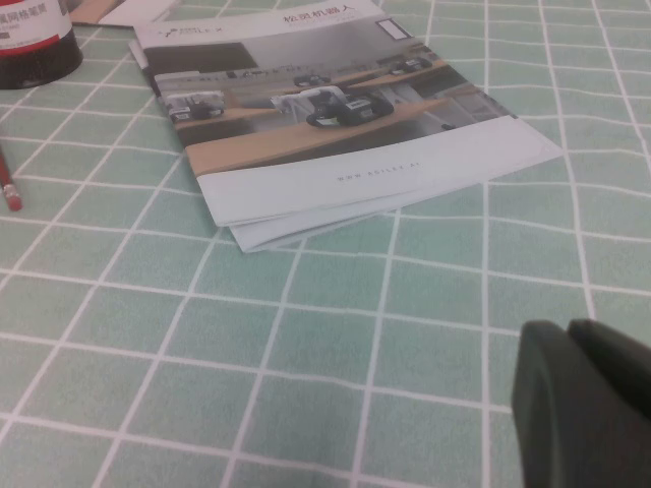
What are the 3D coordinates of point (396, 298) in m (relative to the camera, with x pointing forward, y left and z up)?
(0.299, -0.038, -0.023)

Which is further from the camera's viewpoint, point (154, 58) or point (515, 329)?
point (154, 58)

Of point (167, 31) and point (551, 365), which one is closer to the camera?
point (551, 365)

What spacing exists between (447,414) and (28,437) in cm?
16.9

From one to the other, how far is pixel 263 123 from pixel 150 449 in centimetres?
23.6

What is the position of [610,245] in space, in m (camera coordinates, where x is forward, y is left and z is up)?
(0.322, -0.153, 0.003)

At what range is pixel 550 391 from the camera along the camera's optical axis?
0.08 meters

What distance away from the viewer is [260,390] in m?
0.26

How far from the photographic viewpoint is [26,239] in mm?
341

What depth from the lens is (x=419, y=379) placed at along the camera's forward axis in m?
0.26

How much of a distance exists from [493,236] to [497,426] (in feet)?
0.38

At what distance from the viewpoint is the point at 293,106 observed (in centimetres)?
43.0

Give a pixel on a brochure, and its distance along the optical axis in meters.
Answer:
[336,122], 0.414 meters

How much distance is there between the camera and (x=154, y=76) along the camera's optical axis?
1.516 feet

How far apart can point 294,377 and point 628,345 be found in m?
0.18

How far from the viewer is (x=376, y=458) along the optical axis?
239 millimetres

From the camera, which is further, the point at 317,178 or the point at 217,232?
the point at 317,178

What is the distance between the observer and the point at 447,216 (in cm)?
34.3
